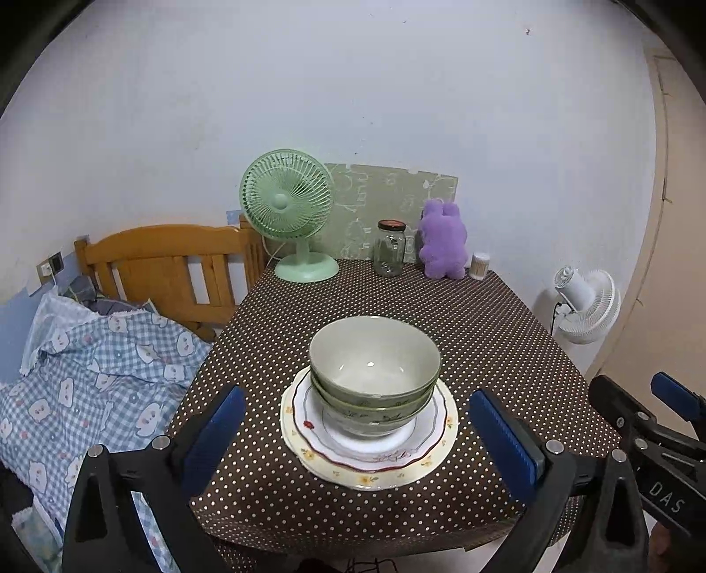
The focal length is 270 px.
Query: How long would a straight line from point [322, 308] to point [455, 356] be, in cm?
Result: 28
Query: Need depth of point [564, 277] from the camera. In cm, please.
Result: 68
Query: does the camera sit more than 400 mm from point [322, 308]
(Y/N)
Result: Y
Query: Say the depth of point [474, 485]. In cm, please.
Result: 24
